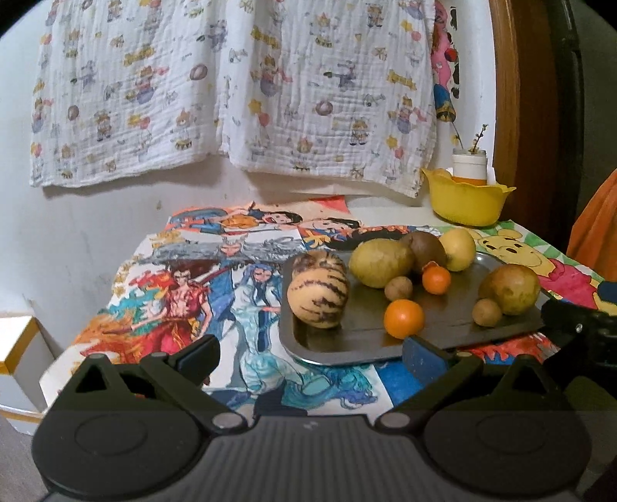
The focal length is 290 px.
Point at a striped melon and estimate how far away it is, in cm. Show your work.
Position in the image: (318, 295)
Edge pixels: (287, 294), (347, 300)
Span in pixels = sqrt((347 - 287)^2 + (300 - 294)^2) = 60 px
Actual span ≈ 5.0 cm
Distance from the camera = focal length * actual span / span in pixels = 290 * 5.0 / 60 = 24.2 cm
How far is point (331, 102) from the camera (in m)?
0.513
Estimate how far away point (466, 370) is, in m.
0.079
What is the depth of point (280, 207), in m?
0.597
